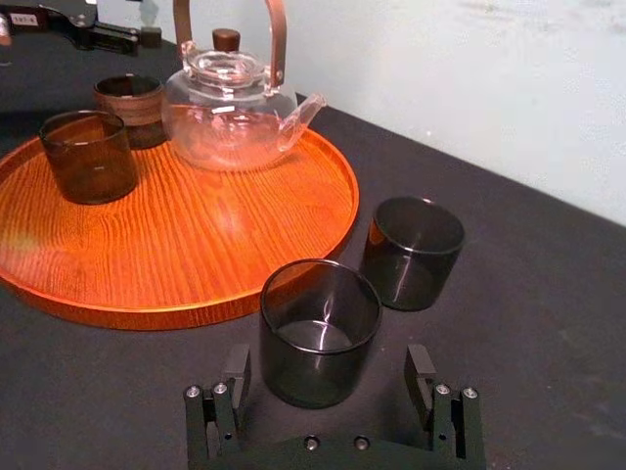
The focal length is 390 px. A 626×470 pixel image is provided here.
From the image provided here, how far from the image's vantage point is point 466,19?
16.42 inches

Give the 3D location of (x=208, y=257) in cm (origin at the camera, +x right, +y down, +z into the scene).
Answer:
(-8.4, 1.3, 30.5)

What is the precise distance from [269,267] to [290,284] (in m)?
0.07

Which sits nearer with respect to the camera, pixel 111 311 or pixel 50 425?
pixel 50 425

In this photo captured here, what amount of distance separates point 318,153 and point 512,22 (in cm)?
24.0

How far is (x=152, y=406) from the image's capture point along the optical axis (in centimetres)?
21.3

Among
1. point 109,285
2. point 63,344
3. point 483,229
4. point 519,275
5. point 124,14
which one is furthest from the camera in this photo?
point 124,14

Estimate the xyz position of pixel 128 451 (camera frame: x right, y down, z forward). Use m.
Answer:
(-0.095, 0.108, 0.195)

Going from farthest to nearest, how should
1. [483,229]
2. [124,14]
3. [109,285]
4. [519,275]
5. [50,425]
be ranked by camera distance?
[124,14]
[483,229]
[519,275]
[109,285]
[50,425]

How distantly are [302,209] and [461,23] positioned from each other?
0.28 m

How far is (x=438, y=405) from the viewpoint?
0.478 feet

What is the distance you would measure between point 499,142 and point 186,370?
1.375ft

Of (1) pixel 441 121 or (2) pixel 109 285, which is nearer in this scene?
(2) pixel 109 285

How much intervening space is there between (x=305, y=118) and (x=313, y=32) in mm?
258

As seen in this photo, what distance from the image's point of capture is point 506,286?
0.31 meters

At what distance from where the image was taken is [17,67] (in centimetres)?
58.6

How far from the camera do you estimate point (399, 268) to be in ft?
0.88

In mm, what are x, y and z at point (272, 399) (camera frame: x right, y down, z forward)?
(-25, 92, 224)

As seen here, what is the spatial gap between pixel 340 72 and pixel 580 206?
354 mm

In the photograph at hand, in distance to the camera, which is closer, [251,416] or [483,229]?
[251,416]

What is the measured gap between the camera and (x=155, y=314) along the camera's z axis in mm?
242

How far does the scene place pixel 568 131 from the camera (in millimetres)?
403

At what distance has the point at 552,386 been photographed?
244 mm
